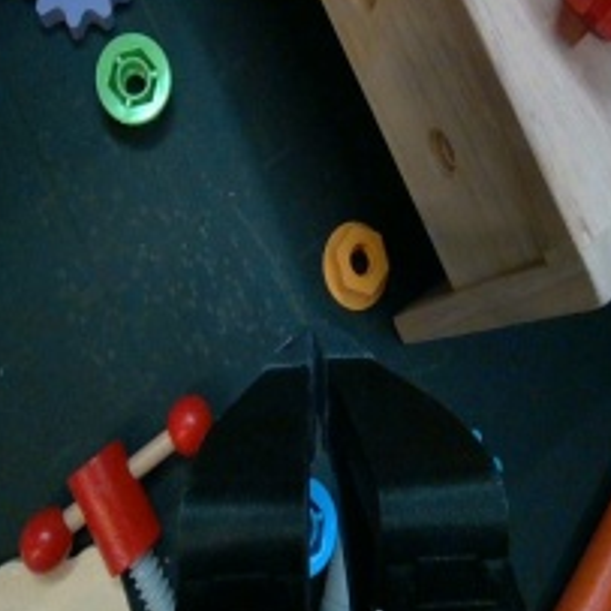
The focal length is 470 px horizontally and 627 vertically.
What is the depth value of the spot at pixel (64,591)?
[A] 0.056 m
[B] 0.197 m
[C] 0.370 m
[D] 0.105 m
[B] 0.197 m
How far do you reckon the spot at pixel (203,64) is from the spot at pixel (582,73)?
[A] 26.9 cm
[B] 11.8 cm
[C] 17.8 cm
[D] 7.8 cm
[C] 17.8 cm
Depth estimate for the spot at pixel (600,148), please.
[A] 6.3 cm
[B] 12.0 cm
[B] 12.0 cm
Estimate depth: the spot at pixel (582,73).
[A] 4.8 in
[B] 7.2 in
[A] 4.8 in
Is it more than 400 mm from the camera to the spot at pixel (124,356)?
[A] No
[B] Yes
[A] No
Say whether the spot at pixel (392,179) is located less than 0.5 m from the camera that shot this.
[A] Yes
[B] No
[A] Yes
